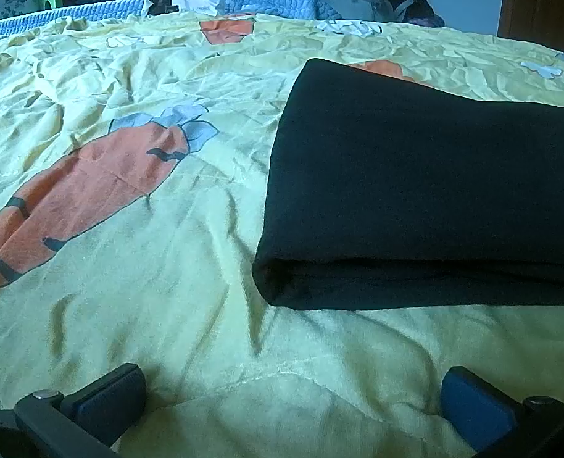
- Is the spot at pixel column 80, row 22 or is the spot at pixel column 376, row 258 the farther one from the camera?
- The spot at pixel column 80, row 22, by depth.
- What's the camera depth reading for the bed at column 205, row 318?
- 6.5 inches or so.
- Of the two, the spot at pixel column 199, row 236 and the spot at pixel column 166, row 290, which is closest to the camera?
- It looks like the spot at pixel column 166, row 290 is nearer.
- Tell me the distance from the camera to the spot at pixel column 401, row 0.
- I'd estimate 77.4 inches.
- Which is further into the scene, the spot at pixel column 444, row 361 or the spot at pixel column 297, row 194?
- Looks like the spot at pixel column 297, row 194.
